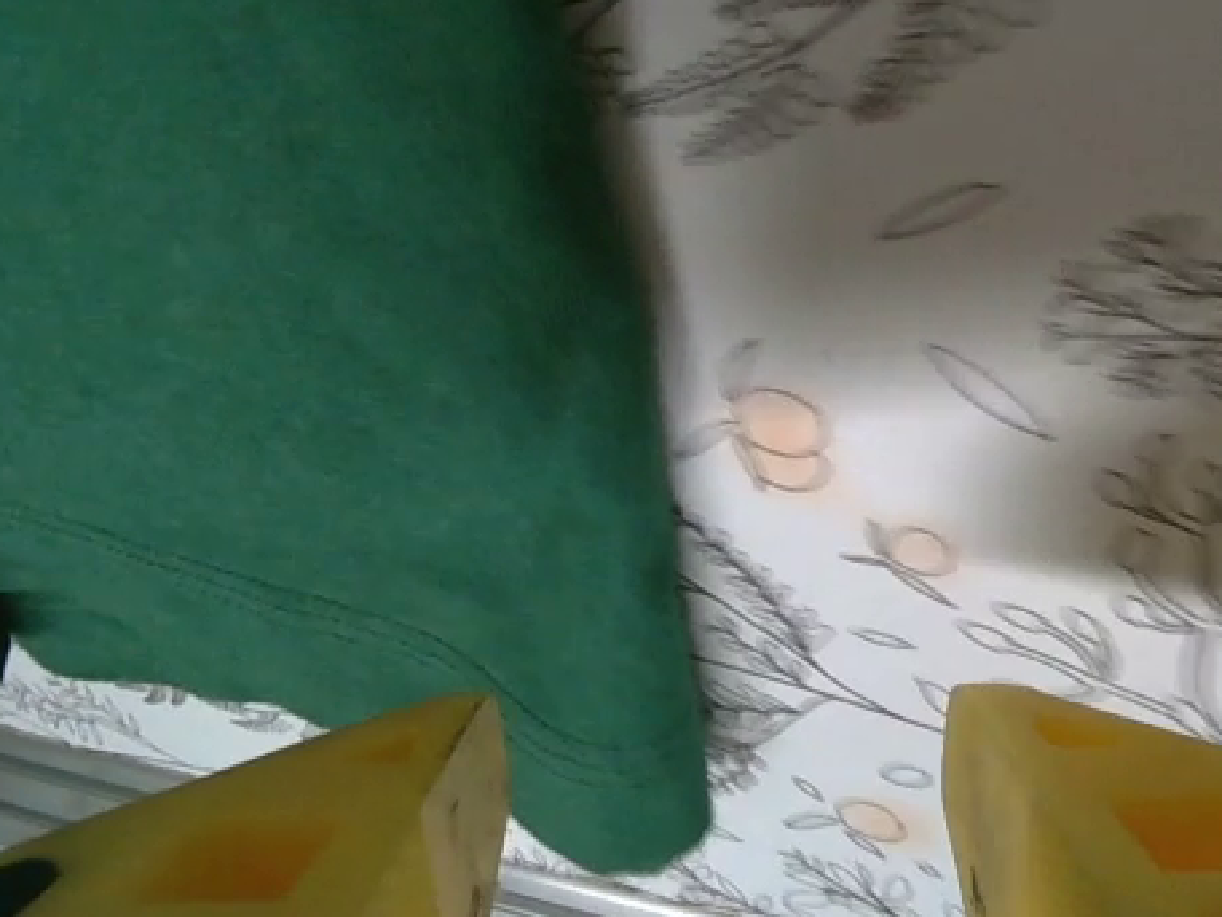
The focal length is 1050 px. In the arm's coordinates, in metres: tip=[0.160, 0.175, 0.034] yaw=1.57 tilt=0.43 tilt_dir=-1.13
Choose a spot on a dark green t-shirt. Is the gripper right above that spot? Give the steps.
Dark green t-shirt: pixel (196, 231)
Where the gripper would land: (816, 534)
Error right in the picture ≈ -0.068 m
Error up in the picture ≈ 0.029 m
Picture right, in the arm's axes = (cos(yaw), sin(yaw)) = (cos(1.57), sin(1.57)) = (0.001, 1.000)
Picture up, in the arm's axes = (-sin(yaw), cos(yaw)) = (-1.000, 0.001)
Move = error right * picture right + error up * picture up = -0.068 * (0.001, 1.000) + 0.029 * (-1.000, 0.001) = (-0.029, -0.068) m
Target = tip + move = (0.160, 0.175) + (-0.029, -0.068) = (0.131, 0.107) m
Distance to move = sqrt((-0.029)^2 + (-0.068)^2) = 0.074 m
Lined up (within 0.02 m)? 0.074 >= 0.02, so no
